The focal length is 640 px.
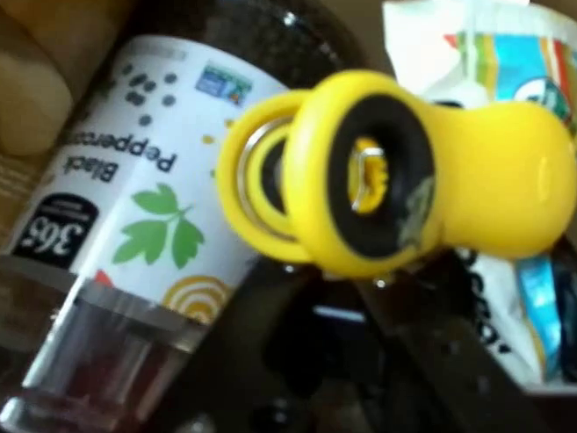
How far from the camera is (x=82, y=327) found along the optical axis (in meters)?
0.154

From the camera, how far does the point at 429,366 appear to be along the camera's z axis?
0.091 m

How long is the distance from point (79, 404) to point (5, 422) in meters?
0.014

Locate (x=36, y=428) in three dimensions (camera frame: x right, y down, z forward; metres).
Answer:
(-0.051, 0.044, 0.146)

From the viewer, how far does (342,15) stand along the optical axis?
18.1cm

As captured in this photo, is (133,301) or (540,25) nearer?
(540,25)

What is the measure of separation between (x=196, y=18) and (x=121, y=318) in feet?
0.257

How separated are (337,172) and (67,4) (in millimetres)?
83

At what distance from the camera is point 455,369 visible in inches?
3.52

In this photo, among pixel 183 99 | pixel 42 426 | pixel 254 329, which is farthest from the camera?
pixel 183 99

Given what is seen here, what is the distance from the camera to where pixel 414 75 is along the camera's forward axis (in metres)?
0.132

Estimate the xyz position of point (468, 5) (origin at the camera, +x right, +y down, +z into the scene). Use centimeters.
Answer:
(3.8, -4.4, 13.0)

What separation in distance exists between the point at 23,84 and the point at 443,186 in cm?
9.6

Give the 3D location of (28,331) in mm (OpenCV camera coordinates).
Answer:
(-56, 25, 154)

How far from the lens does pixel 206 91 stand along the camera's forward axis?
170 mm

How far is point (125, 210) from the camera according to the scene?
16.1 centimetres

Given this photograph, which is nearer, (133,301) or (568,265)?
(568,265)

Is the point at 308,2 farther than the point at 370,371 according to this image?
Yes

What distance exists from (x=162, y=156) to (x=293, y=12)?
0.176 feet

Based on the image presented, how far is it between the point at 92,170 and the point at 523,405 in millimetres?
121

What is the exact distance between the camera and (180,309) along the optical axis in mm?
161

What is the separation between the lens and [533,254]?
4.90 inches

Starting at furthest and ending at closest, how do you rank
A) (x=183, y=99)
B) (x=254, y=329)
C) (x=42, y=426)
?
(x=183, y=99) → (x=42, y=426) → (x=254, y=329)
